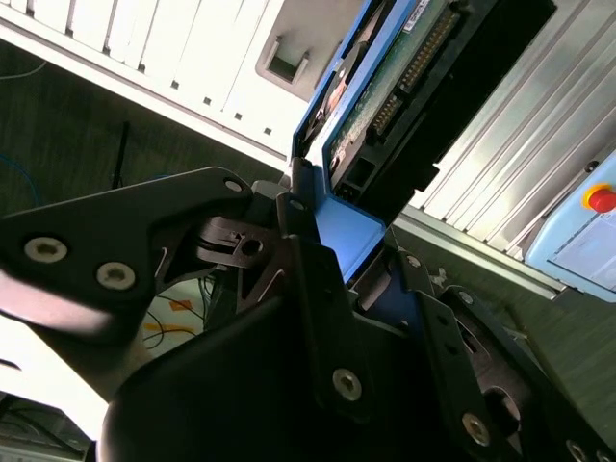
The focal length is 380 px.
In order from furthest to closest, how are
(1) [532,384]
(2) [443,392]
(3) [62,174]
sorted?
(3) [62,174]
(1) [532,384]
(2) [443,392]

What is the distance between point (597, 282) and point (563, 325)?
5.211 feet

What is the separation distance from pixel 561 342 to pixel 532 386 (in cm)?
228.3

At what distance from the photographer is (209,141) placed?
1333 mm

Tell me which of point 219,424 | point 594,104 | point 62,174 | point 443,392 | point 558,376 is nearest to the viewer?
point 219,424

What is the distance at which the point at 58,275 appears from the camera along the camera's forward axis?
0.208 ft

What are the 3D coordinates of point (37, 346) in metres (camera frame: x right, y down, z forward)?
(-0.047, 0.020, 0.065)

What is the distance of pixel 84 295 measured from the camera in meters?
0.063

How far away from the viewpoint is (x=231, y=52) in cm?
42.5

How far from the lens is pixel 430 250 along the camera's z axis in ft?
5.242

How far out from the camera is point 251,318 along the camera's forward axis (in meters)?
0.078

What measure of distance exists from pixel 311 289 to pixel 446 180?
47.3 cm

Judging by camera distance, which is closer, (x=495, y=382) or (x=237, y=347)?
(x=237, y=347)

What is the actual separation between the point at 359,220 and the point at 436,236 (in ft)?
1.515

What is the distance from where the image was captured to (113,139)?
1322mm

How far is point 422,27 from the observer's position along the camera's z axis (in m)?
0.116

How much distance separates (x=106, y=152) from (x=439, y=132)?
1.464 meters

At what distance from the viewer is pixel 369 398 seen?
6.7 centimetres

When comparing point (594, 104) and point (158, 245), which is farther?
point (594, 104)

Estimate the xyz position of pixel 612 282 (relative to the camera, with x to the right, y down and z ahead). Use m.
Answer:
(0.470, 0.082, 0.579)

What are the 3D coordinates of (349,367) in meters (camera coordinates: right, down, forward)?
(0.008, 0.026, 0.071)

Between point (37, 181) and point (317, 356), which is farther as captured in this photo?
point (37, 181)
